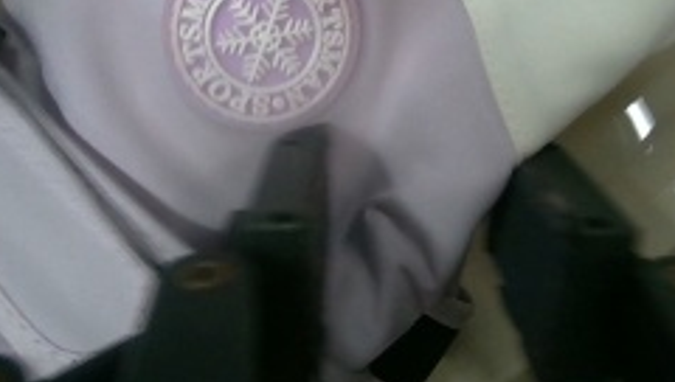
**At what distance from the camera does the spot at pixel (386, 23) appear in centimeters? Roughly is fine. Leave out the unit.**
8

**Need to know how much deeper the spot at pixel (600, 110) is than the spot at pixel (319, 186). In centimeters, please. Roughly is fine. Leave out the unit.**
7

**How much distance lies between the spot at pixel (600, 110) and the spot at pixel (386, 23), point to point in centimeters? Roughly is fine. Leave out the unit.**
9

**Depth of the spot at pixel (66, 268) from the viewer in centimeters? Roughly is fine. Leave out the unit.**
9

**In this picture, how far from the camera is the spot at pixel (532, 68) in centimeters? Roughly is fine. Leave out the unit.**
8

